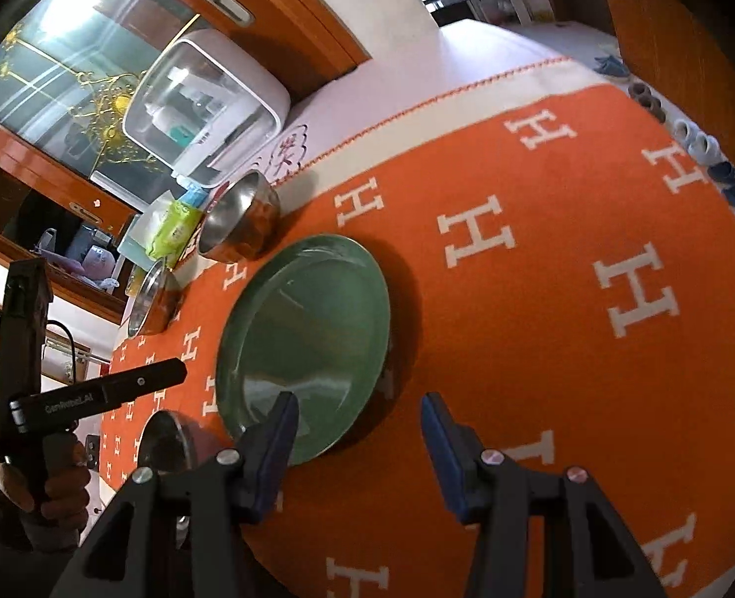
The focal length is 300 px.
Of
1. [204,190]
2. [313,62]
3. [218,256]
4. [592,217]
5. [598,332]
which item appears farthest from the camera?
[204,190]

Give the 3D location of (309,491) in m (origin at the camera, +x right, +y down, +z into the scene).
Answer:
(-0.038, 0.126, 0.167)

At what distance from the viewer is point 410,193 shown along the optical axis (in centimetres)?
22.9

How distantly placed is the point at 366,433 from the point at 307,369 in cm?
6.3

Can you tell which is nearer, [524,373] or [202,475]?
[202,475]

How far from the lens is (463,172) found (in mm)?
209

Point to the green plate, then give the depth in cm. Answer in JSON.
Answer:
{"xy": [308, 336], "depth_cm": 21.5}

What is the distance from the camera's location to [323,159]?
1.096 feet

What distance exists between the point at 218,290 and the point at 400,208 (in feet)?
0.807

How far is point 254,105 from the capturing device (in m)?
0.415

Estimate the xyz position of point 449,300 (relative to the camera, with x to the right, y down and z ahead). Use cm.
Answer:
(4.9, 0.1, 17.4)

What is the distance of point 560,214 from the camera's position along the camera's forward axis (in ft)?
0.503

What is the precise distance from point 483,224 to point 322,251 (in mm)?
121

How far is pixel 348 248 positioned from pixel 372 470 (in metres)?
0.147

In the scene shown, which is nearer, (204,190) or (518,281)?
(518,281)

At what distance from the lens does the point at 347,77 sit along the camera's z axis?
46.1cm

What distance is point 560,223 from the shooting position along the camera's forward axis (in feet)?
0.498

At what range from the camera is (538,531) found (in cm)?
9.2
